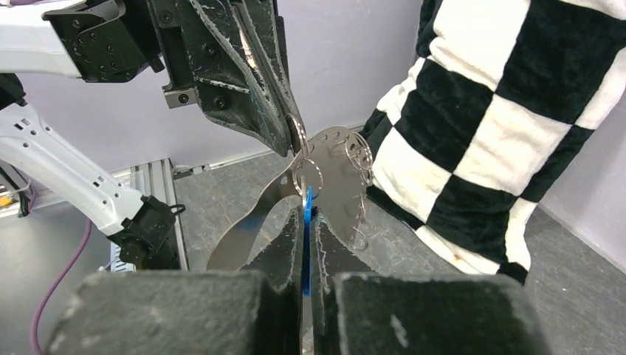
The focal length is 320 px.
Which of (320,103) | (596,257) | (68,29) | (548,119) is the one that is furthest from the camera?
(320,103)

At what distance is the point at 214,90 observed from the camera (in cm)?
18.7

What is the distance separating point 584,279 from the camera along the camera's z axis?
549mm

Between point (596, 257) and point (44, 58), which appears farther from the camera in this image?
point (596, 257)

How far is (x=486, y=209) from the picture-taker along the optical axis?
54.8cm

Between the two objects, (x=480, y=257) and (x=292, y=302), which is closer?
(x=292, y=302)

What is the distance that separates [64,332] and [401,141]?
2.022 ft

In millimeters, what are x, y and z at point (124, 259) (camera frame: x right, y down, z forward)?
(-288, 125, 487)

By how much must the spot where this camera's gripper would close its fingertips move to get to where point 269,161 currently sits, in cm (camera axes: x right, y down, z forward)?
(-10.1, -5.9, 63.8)

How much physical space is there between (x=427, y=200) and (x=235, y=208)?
38.7 cm

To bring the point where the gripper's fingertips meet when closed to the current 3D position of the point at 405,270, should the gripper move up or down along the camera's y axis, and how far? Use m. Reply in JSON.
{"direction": "down", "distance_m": 0.146}

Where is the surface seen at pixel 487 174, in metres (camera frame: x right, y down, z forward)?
(0.290, -0.007, 0.523)

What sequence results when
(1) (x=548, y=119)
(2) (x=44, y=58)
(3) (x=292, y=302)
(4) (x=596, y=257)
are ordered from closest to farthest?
(3) (x=292, y=302)
(2) (x=44, y=58)
(1) (x=548, y=119)
(4) (x=596, y=257)

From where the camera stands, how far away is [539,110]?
0.48m

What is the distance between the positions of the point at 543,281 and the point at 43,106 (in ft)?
3.25

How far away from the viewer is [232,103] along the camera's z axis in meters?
0.19

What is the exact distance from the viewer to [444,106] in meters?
0.54

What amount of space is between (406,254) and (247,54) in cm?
52.6

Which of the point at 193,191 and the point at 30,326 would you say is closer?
the point at 30,326

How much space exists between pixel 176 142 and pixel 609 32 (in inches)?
32.45

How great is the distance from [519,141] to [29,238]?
0.91 m

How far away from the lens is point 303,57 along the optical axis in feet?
2.54

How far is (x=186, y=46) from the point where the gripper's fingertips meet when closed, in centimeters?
11.2

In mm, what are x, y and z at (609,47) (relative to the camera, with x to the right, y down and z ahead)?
(414, -181, 441)

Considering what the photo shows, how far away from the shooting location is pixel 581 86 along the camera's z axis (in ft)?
1.51

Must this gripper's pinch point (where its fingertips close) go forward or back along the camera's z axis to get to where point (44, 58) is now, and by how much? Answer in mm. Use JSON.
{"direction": "forward", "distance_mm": 122}

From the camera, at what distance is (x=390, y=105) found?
0.72m
